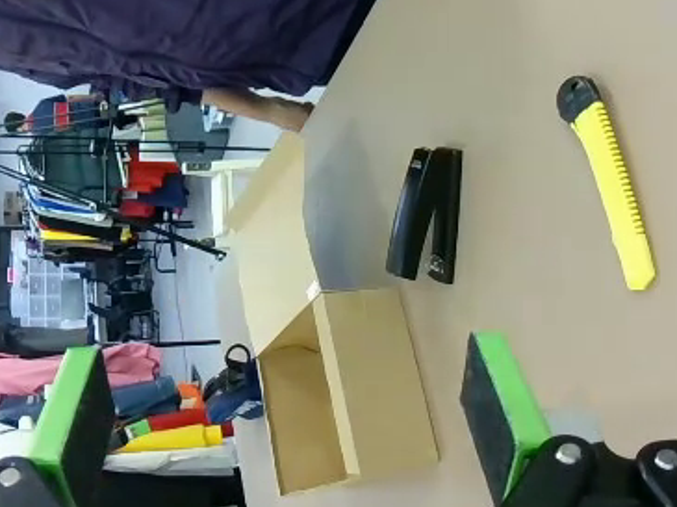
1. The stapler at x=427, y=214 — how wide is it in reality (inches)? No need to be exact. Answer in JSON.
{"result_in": 2}
